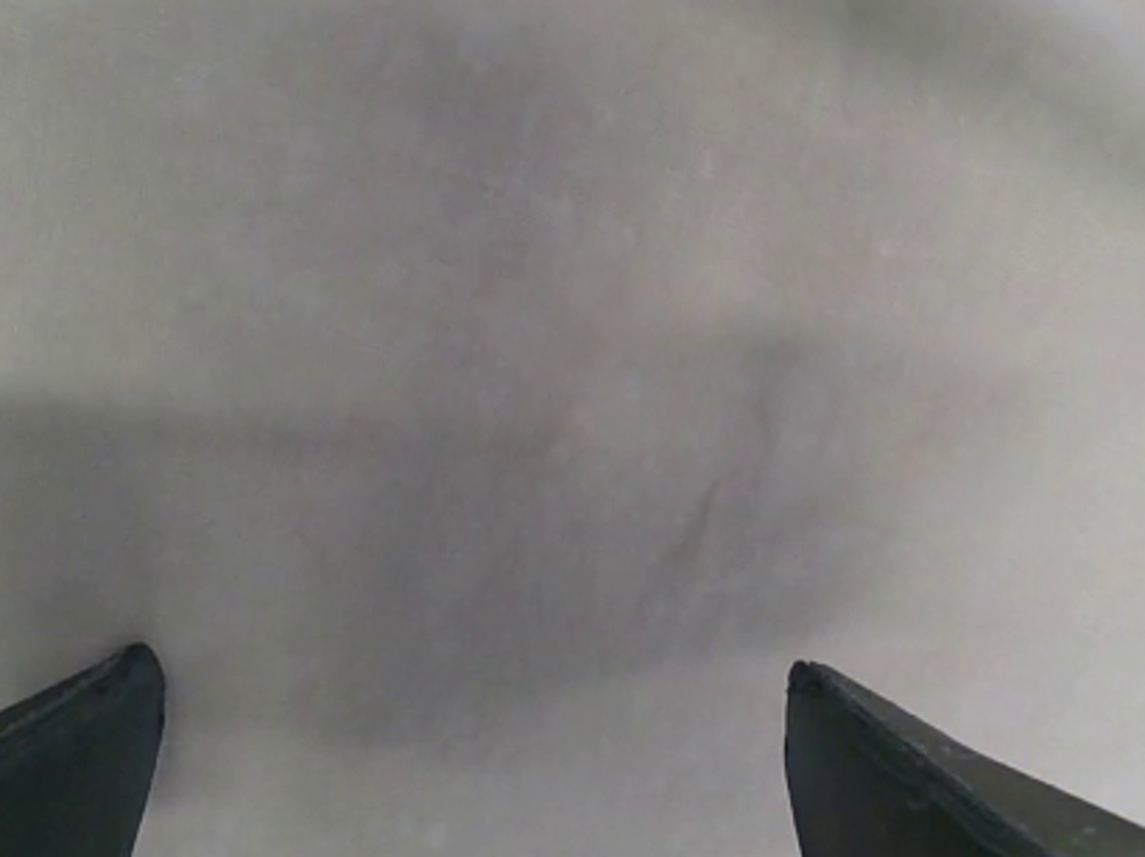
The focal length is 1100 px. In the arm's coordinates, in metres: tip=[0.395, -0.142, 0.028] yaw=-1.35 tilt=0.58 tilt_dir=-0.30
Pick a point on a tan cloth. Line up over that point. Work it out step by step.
Tan cloth: at (498, 314)
Spot straight below the gripper: (439, 632)
Error right in the picture ≈ 0.009 m
Error up in the picture ≈ 0.047 m
Picture right, in the arm's axes = (cos(yaw), sin(yaw)) = (cos(-1.35), sin(-1.35)) = (0.219, -0.976)
Picture up, in the arm's axes = (-sin(yaw), cos(yaw)) = (0.976, 0.219)
Move = error right × picture right + error up × picture up = 0.009 × (0.219, -0.976) + 0.047 × (0.976, 0.219) = (0.048, 0.002) m
New position = tip + move = (0.395, -0.142) + (0.048, 0.002) = (0.443, -0.140) m
Length of the move = √(0.048² + 0.002²) = 0.048 m
Already lined up (within 0.02 m)? 0.048 ≥ 0.02, so no
